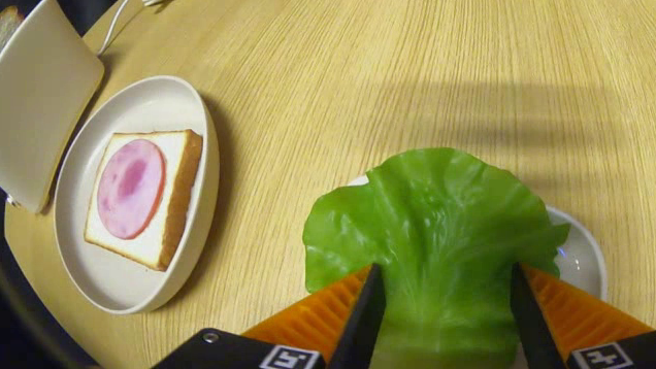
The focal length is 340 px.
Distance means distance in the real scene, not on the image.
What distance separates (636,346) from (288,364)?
9.4 cm

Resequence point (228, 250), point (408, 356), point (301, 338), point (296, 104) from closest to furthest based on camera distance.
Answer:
point (301, 338)
point (408, 356)
point (228, 250)
point (296, 104)

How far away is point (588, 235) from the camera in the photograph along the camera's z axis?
12.8 cm

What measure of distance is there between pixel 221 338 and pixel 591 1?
373 millimetres

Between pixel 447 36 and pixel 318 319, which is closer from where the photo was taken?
pixel 318 319

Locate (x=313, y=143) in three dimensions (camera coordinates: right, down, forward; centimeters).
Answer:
(-1.0, -3.0, 22.0)

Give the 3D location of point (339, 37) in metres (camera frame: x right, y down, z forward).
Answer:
(0.003, -0.136, 0.256)

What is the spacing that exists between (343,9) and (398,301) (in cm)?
27.4

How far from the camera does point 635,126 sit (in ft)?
0.49

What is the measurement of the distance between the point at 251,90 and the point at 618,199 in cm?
27.6

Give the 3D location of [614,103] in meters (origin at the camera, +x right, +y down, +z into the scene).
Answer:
(0.187, -0.058, 0.159)

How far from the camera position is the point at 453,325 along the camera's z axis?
0.12 meters

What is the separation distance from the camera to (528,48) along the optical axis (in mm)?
196

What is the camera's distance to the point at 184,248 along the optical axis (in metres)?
0.18

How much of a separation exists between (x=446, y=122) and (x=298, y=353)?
6.73 inches

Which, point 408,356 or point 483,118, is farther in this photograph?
point 483,118

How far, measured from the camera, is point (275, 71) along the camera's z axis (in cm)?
26.2

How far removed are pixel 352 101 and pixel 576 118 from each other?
0.498 feet

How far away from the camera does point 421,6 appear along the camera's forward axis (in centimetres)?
24.5

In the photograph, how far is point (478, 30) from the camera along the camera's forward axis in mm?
216

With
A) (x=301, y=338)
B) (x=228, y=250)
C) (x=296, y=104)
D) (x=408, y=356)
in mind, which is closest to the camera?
(x=301, y=338)

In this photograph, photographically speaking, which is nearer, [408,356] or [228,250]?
[408,356]

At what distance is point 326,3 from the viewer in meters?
0.28
